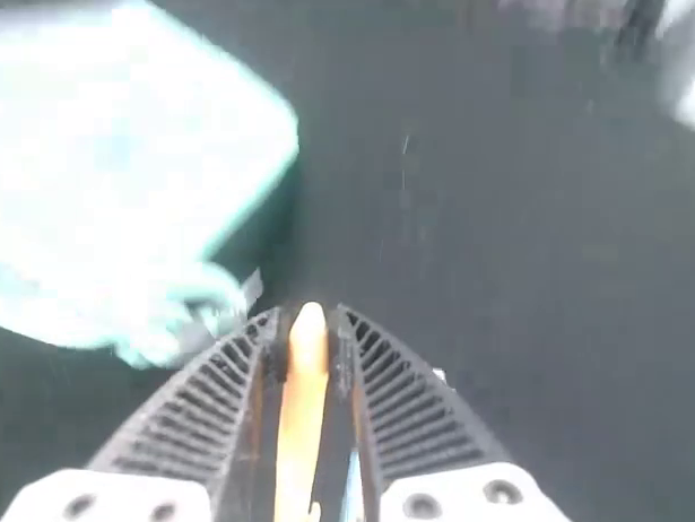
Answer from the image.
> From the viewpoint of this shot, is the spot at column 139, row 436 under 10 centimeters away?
yes
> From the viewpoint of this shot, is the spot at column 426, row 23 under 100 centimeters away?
yes
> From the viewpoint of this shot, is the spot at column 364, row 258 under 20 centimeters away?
no
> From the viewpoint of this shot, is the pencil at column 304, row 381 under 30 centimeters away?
yes
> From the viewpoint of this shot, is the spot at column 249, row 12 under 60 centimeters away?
yes
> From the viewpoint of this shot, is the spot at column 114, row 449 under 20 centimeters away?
yes
